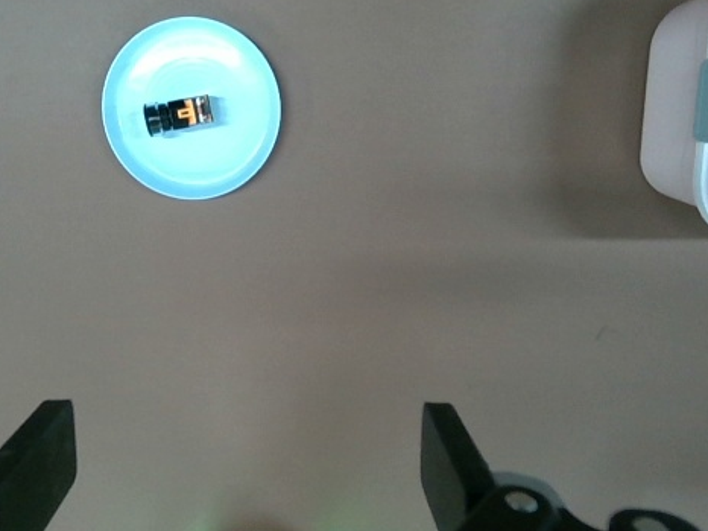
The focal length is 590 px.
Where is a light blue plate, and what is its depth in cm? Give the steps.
Position in the image: (184, 57)
Edge pixels: (191, 17), (191, 198)
Apparent size = 198 − 17 = 181 px
Actual size ≈ 18.5 cm
Depth = focal length × actual size ÷ apparent size = 590 × 18.5 ÷ 181 = 60.3 cm
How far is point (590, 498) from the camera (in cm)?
68.9
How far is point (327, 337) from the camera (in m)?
0.664
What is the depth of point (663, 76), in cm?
55.1
